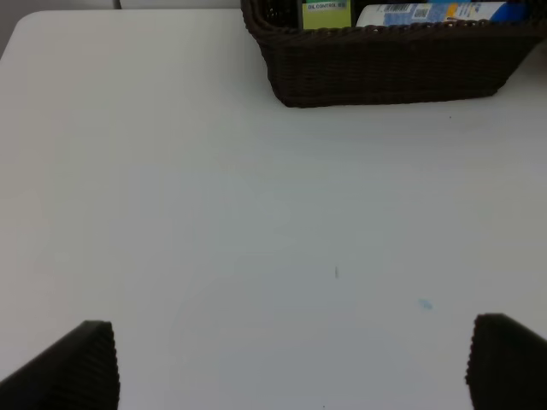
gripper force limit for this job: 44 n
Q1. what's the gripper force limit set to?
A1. the gripper force limit is 44 n.

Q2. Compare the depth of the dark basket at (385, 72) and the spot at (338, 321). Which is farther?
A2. dark basket at (385, 72)

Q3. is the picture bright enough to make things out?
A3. yes, it's lit well enough to see the table and the things on it.

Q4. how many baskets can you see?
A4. just one

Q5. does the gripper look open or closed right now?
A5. it looks open, with a wide gap between the two dark fingers.

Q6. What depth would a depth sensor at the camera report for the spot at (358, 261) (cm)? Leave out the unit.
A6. 46.0

